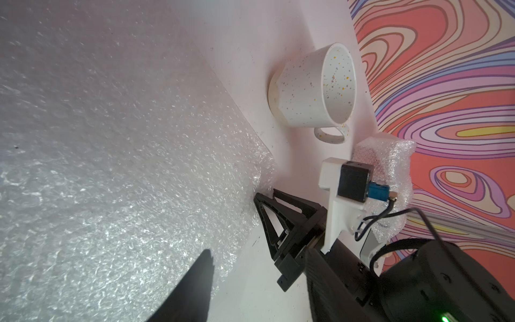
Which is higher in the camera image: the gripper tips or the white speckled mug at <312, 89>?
The white speckled mug at <312, 89> is higher in the camera image.

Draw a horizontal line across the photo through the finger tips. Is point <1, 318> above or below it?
In the photo, point <1, 318> is below the finger tips.

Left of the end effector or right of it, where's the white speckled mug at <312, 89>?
That's right.

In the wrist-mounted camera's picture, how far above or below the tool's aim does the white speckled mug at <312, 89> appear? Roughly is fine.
6 centimetres up.

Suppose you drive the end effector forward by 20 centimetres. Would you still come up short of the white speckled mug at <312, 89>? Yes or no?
no

